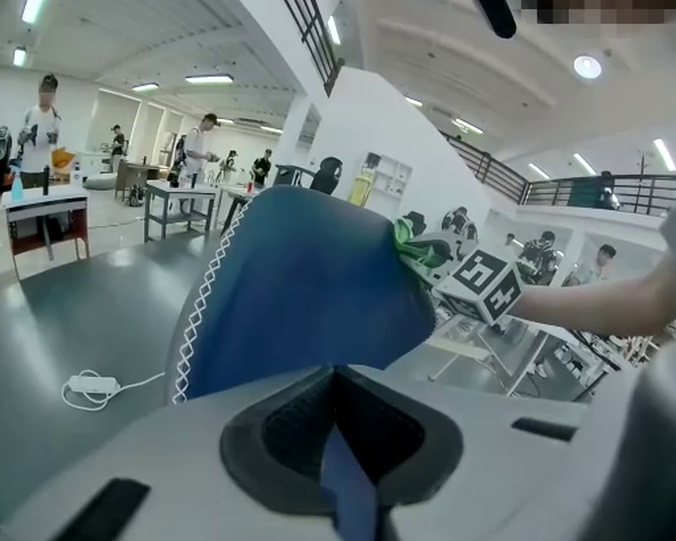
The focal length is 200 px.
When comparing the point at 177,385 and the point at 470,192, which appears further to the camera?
the point at 470,192

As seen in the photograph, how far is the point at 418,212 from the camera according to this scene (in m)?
3.742

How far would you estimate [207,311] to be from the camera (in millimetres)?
130

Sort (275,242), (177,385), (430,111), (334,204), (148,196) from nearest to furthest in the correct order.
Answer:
1. (177,385)
2. (275,242)
3. (334,204)
4. (148,196)
5. (430,111)

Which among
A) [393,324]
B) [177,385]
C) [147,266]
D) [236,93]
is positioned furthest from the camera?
[236,93]

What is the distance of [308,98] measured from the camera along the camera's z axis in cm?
268.1

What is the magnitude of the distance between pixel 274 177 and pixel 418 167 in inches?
105.26

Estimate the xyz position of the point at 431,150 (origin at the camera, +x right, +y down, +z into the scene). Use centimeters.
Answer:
(184.1, -233.5, 336.7)

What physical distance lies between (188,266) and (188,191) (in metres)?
0.859

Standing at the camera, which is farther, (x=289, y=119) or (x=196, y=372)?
(x=289, y=119)

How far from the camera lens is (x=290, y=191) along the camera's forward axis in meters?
0.211

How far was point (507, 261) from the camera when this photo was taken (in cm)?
19.3

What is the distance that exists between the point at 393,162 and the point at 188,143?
3.401m

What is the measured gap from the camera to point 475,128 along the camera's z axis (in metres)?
5.877

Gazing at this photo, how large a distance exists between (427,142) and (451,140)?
2047mm

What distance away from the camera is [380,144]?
3.425m

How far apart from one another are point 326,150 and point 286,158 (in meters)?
0.976

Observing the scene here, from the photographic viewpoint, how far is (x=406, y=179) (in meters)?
3.545

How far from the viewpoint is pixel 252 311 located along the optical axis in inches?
6.46

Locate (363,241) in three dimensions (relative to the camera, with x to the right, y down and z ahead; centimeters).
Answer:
(3.6, -4.2, 28.3)

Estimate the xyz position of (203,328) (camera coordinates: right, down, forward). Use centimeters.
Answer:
(-9.7, 4.2, 12.4)

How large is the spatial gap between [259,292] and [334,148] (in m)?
4.148

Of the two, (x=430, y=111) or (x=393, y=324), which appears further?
(x=430, y=111)
